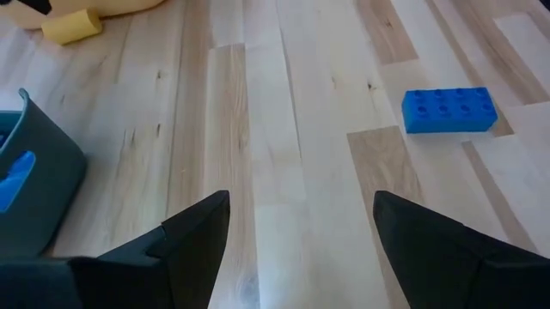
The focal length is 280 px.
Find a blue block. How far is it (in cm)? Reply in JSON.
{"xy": [442, 110], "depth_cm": 22.5}
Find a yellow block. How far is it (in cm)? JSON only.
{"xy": [75, 26], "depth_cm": 35.2}
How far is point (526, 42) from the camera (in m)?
0.271
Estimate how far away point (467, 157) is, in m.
0.224
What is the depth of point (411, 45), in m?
0.289
